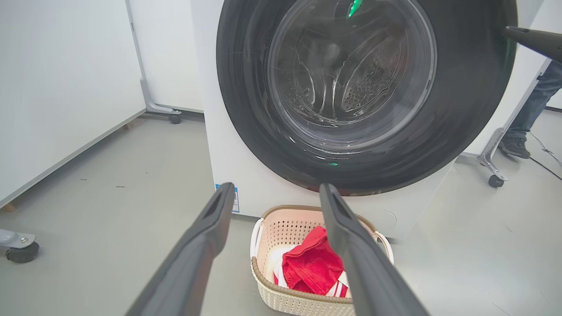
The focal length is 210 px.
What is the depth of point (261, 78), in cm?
42.3
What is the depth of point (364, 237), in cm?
7.1
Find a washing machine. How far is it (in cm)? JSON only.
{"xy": [352, 86], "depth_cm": 43.9}
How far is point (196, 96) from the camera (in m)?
1.12
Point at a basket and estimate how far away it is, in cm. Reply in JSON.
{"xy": [287, 222], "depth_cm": 56.7}
